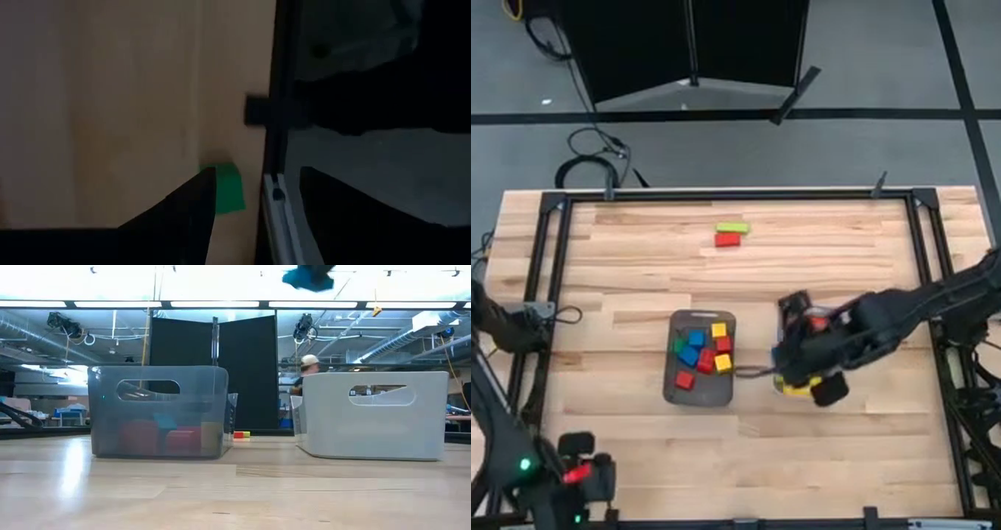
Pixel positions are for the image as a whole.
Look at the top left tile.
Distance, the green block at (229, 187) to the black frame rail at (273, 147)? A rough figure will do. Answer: 2in
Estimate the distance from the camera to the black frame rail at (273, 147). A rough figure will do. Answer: 8in
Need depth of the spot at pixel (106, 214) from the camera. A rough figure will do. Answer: 7in
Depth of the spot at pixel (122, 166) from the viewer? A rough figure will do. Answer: 7in
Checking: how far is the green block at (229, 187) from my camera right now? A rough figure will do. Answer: 7in
